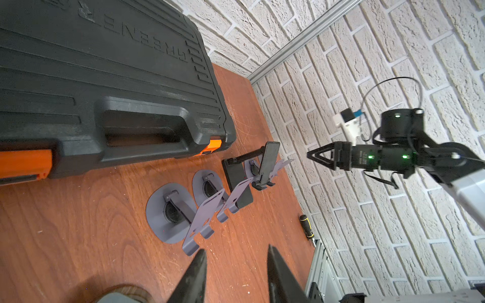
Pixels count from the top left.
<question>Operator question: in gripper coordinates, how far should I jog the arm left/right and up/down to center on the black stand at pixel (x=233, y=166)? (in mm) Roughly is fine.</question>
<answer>left 14mm, then down 127mm</answer>
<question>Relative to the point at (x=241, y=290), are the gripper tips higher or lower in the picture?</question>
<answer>higher</answer>
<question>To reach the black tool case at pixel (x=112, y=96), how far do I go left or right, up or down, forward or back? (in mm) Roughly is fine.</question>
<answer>left 137mm, then up 59mm, then forward 130mm</answer>
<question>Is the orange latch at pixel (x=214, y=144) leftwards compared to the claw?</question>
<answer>yes</answer>
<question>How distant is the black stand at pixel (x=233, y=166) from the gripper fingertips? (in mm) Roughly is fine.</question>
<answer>332mm</answer>
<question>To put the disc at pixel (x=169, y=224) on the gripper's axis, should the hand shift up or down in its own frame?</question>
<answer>down</answer>
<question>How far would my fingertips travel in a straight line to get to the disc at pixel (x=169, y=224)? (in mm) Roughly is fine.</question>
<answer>202mm</answer>
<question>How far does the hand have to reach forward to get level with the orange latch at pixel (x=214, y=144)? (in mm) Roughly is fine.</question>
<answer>224mm</answer>
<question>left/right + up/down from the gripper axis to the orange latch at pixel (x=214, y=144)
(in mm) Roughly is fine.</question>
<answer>left 44mm, then down 34mm</answer>
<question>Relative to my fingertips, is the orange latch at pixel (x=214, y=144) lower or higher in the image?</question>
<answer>higher</answer>
